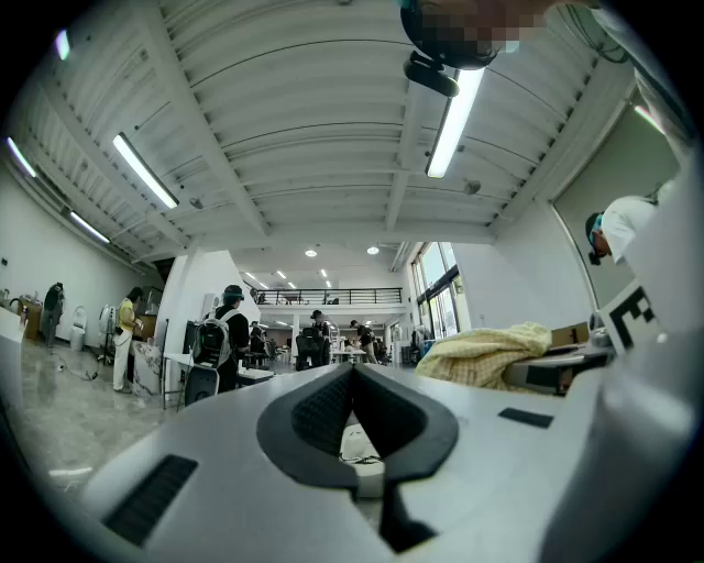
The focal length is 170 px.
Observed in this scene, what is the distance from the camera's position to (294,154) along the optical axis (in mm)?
1468

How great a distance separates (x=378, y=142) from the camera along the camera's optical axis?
1.375 meters

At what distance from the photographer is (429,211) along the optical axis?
226.5 cm

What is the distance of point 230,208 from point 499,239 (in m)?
4.420

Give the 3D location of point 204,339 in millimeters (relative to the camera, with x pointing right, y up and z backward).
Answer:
(-1360, -552, -1196)

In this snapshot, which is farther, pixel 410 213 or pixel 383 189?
pixel 410 213

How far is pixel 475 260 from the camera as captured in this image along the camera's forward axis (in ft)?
9.807

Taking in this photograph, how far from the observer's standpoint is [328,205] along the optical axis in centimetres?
219.1

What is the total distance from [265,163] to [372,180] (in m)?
1.261

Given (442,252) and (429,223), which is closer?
(429,223)

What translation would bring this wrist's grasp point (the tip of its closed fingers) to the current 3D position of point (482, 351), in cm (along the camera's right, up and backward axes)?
(16.6, -4.1, -6.6)

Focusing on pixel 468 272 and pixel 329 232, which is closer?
pixel 329 232

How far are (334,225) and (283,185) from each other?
953mm

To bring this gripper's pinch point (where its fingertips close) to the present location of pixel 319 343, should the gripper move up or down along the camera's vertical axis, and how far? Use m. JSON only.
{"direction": "down", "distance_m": 1.093}

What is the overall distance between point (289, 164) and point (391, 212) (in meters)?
1.370

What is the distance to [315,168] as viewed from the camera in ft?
5.406

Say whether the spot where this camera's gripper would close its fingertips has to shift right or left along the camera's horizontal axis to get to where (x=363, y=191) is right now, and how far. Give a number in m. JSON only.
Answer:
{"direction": "right", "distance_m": 0.160}

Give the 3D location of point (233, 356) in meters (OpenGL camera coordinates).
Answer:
(-1.129, -0.745, -1.328)

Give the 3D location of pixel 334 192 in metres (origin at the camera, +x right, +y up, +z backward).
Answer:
(-0.202, 1.132, -2.002)

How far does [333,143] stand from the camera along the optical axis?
1.388 metres

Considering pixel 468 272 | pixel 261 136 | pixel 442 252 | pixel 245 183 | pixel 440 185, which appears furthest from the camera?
pixel 442 252

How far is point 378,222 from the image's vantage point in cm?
247.5

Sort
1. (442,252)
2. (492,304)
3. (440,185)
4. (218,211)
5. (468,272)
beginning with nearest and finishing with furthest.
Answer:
(440,185)
(218,211)
(492,304)
(468,272)
(442,252)

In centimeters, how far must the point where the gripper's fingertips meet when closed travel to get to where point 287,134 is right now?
197.6

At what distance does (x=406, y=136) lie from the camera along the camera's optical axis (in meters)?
1.198

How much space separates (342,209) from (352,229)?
339 mm

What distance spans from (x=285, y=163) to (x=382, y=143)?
1.063m
